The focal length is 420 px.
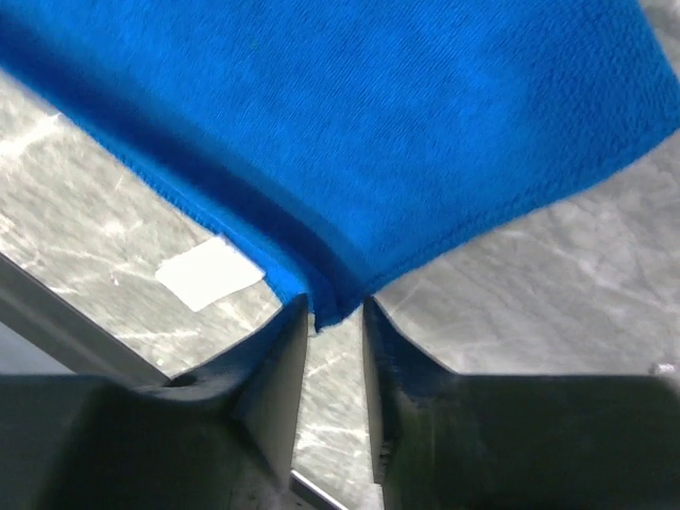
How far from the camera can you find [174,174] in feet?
0.52

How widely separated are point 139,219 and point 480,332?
156 millimetres

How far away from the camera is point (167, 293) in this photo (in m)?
0.23

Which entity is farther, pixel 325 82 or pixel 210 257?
pixel 210 257

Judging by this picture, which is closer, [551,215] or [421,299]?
[551,215]

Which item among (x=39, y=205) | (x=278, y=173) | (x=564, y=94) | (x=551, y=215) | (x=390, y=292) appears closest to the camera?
(x=564, y=94)

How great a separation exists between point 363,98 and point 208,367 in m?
0.08

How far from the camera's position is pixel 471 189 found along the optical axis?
4.63 inches

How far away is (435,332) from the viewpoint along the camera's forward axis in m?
0.17

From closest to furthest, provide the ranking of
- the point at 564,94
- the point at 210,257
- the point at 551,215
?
the point at 564,94 → the point at 551,215 → the point at 210,257

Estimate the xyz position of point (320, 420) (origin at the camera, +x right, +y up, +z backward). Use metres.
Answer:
(-0.017, -0.103, -0.256)

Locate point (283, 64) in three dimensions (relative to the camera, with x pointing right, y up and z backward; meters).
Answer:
(-0.018, 0.052, -0.114)

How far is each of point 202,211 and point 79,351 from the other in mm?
247

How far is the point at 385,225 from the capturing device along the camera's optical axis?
137 millimetres

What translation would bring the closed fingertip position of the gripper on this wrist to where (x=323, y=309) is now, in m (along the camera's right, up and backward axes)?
(-0.005, -0.004, -0.018)

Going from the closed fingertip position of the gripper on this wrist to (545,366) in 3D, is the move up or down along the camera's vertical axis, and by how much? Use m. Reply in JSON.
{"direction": "down", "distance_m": 0.024}

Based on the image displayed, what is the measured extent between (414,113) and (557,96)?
0.03m

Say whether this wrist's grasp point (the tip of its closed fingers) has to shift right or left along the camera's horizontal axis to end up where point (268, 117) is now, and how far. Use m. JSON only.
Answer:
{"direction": "left", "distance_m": 0.019}

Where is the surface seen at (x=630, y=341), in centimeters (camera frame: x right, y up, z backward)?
(9.2, -2.9, -13.5)

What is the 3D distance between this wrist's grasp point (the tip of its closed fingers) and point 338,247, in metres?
0.02

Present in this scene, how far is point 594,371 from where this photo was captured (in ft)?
0.49

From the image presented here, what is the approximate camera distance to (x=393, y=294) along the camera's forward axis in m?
0.16

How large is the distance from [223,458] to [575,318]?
0.12m

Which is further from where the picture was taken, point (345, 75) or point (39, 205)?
point (39, 205)

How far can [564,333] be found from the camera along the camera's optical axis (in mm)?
143

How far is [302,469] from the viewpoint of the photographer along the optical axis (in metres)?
0.32
